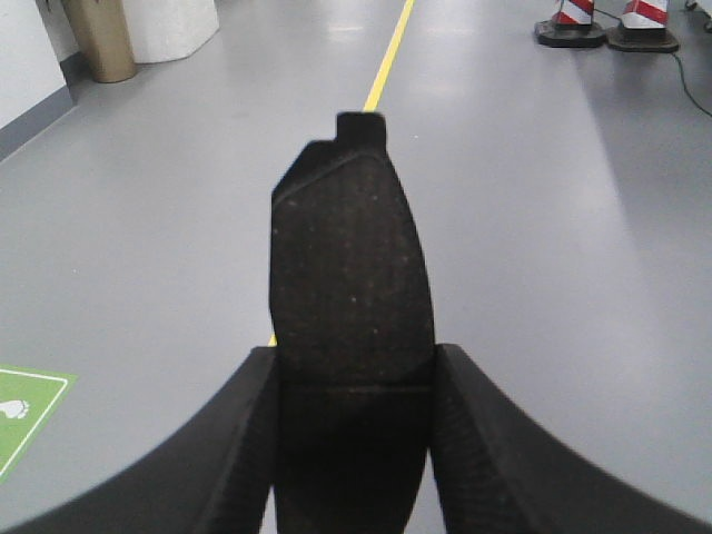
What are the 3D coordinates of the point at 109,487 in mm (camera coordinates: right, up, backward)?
(-33, -32, -74)

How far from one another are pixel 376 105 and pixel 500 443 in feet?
8.66

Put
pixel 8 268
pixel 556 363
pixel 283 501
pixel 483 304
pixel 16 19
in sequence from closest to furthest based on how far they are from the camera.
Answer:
1. pixel 283 501
2. pixel 556 363
3. pixel 483 304
4. pixel 8 268
5. pixel 16 19

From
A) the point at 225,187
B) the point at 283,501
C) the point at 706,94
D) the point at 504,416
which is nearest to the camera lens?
the point at 504,416

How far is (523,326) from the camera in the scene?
59.86 inches

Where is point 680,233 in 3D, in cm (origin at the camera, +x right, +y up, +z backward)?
(107.5, 5.4, -183.2)

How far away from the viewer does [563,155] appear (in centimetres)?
225.8

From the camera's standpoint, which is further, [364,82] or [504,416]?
[364,82]

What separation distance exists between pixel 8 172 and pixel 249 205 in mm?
1103

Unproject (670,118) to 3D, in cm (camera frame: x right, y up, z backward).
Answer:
(141.6, 59.0, -248.9)

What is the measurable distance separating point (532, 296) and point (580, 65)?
76.53 inches

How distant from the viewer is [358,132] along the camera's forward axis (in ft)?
0.40

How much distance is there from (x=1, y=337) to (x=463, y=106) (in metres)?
2.09

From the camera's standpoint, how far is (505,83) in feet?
9.37

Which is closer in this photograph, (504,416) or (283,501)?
(504,416)

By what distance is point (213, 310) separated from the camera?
5.238 feet

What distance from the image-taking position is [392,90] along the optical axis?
2833mm

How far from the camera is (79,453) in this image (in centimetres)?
125.0

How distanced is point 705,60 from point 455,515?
11.942 feet

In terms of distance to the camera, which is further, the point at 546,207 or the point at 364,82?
the point at 364,82

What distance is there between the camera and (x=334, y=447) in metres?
0.12

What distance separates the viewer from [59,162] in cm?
235.2

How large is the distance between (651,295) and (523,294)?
364 millimetres
